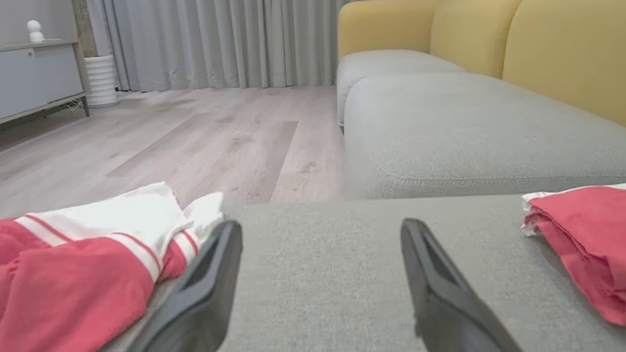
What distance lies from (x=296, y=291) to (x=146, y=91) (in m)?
3.873

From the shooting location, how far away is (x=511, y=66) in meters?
1.498

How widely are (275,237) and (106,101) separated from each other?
314.1 centimetres

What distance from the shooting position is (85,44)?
2.990 meters

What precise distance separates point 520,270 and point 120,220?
32.7 centimetres

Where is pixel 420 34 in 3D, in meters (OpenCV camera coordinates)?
(0.699, -0.915, 2.674)

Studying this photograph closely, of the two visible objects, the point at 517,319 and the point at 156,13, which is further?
the point at 156,13

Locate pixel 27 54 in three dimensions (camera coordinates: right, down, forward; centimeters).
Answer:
(-153.7, -65.7, 221.5)

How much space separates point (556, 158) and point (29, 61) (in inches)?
101.15

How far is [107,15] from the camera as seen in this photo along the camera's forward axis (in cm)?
356.3

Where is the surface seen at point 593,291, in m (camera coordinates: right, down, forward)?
(0.178, 0.073, 0.248)

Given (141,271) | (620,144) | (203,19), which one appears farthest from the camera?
(203,19)

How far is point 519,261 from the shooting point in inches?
12.13

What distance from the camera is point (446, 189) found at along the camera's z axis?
619 mm

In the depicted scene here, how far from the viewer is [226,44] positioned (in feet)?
11.921

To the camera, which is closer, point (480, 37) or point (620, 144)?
point (620, 144)

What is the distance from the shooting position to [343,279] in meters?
0.301

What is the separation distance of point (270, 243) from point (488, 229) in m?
0.197

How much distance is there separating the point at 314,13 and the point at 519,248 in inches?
137.99

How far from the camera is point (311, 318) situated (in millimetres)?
262

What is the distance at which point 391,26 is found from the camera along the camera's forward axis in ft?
8.840

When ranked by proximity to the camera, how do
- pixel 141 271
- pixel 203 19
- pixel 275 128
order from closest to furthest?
1. pixel 141 271
2. pixel 275 128
3. pixel 203 19

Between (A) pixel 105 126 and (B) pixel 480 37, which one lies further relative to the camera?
(A) pixel 105 126
